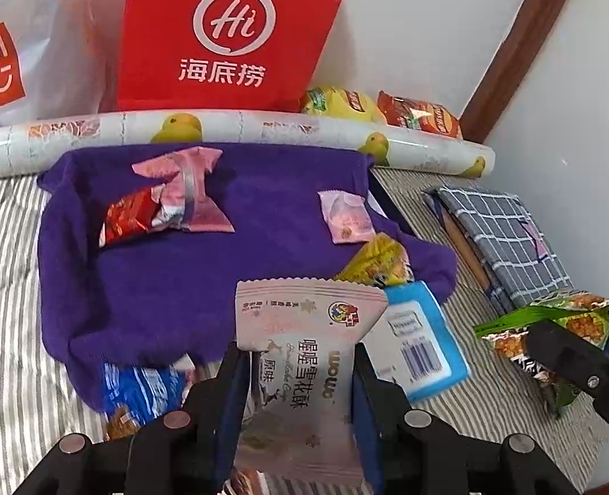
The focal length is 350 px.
> Determine the distance from the red paper bag at <233, 14> to the small pink packet at <345, 217>. [m] Roughly is fine.
0.24
> Determine the distance from pixel <267, 479> to the purple cloth at <187, 260>. [m] Roughly is fine.
0.18
> Determine the distance from the pale pink snack packet at <302, 358> to pixel <210, 6>. [m] Roughly is fine.
0.34
> Determine the distance from the rolled mat at <198, 134> to pixel <578, 326>. [m] Roughly is fine.
0.34
> Determine the distance from pixel <562, 116> to pixel <217, 295>. [m] Roughly is fine.
0.70
> Determine the distance from pixel <174, 365> to pixel <9, 393>. [m] Roughly is fine.
0.13
> how far away is pixel <562, 116> from the camera in this shot
[m] Roughly is fine.
0.53
